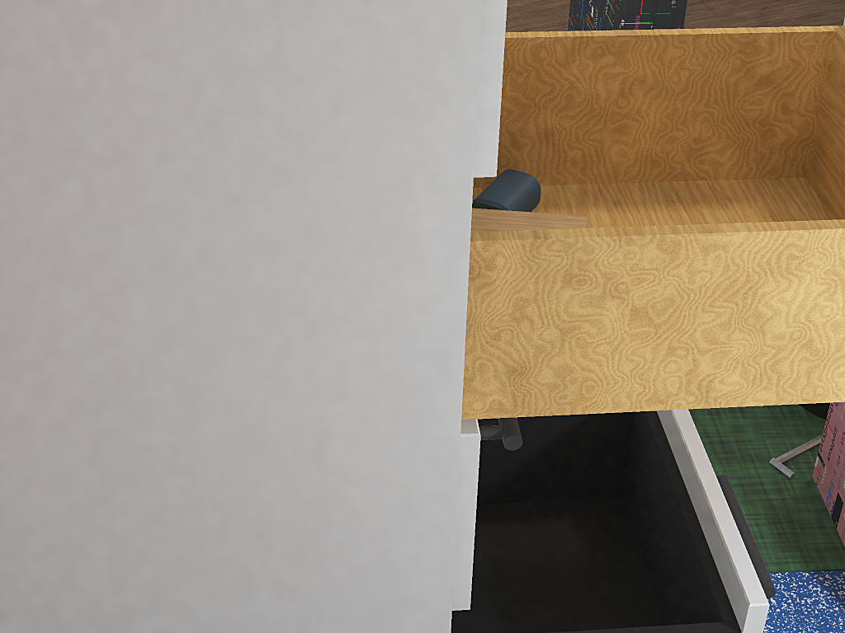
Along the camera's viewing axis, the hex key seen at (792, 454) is 1.060 m out.
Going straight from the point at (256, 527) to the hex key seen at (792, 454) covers 0.540 m.
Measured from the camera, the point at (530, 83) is 0.804 m away.
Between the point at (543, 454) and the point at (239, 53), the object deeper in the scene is the point at (543, 454).
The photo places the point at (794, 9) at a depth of 3.821 m.
